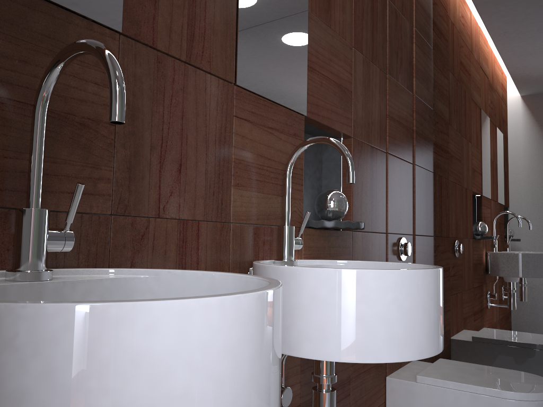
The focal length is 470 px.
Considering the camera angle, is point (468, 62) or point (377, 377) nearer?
point (377, 377)

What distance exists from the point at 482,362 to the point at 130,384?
2188 millimetres

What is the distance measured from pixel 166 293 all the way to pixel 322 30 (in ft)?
3.38

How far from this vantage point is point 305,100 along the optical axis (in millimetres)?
1335

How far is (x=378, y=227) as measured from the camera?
1.76 m

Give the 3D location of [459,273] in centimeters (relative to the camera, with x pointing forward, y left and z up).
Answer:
(225, -90, -34)

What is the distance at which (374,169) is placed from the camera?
175cm

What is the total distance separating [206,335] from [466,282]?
210 cm

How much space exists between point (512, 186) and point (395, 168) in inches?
25.0

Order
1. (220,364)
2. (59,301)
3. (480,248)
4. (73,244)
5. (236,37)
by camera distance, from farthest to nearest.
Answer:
1. (480,248)
2. (236,37)
3. (73,244)
4. (220,364)
5. (59,301)

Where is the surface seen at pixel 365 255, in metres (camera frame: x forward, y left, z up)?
(1.66, -0.33, -0.18)

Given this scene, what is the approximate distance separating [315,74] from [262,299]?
1.08 m

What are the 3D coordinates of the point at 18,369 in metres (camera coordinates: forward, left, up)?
(0.33, 0.18, -0.12)

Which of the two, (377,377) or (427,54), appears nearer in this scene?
(377,377)

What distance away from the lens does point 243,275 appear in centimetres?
65

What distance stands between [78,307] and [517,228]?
2.18m

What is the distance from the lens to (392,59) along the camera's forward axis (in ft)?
6.30

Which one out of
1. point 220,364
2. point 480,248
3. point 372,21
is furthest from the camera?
point 480,248

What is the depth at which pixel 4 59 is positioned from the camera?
659 millimetres

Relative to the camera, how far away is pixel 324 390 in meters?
1.05

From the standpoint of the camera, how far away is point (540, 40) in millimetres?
2126

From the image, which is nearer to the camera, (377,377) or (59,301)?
(59,301)

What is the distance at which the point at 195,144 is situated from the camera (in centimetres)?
97
